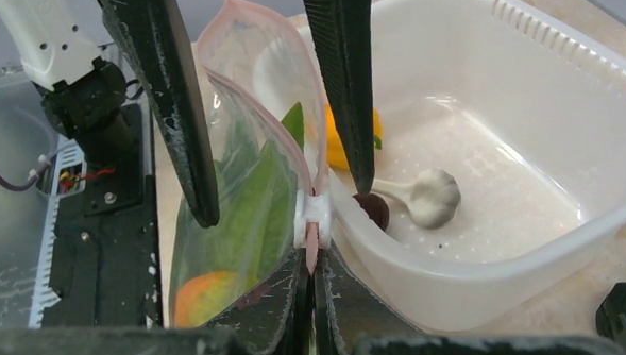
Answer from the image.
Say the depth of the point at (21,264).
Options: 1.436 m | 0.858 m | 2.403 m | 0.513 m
0.513 m

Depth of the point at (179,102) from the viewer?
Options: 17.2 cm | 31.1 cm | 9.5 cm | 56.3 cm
9.5 cm

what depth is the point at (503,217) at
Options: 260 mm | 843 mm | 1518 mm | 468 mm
468 mm

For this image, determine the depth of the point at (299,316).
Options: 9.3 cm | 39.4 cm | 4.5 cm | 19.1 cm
9.3 cm

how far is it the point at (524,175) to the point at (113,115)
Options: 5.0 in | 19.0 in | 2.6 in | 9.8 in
19.0 in

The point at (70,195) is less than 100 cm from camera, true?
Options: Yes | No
Yes

